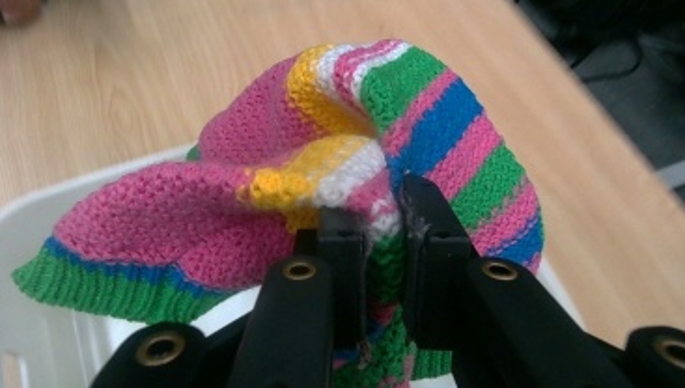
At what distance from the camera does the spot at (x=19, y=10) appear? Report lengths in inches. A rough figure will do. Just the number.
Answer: 14
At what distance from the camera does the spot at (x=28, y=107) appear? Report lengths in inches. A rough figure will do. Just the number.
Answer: 13
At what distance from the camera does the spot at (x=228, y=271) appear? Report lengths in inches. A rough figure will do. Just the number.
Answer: 4
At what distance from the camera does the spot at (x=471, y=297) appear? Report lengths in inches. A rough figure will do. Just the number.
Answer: 3
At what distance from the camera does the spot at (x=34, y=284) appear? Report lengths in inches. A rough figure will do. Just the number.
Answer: 4
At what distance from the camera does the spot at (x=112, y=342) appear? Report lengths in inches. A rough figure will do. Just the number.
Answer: 10
